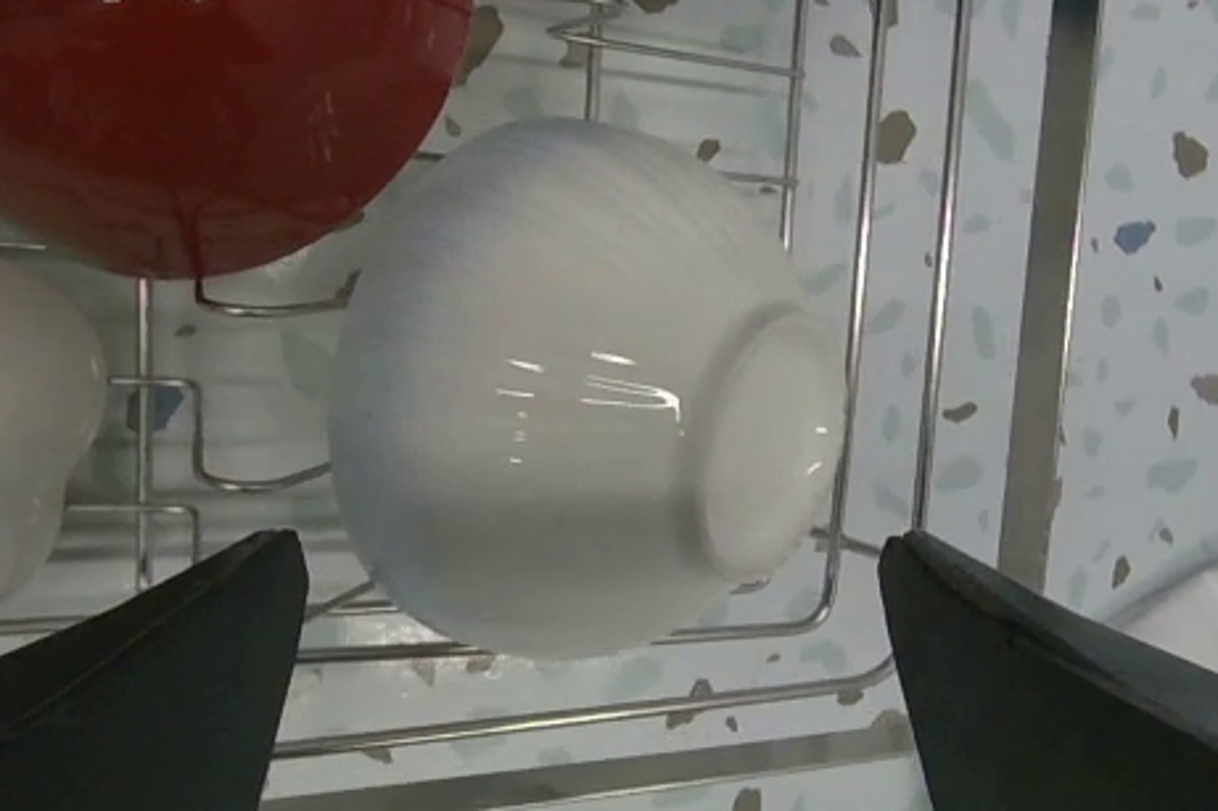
Operator: Between the dish rack and the dark red bowl at pixel (162,11), what's closest to the camera?
Robot: dark red bowl
Operator: Confirm or deny: the white bowl at pixel (590,402) is wider than 20 cm. True or false?
Robot: False
Operator: What's the distance to the white bowl at pixel (590,402) from the camera position? Use centimeters.
Robot: 18.0
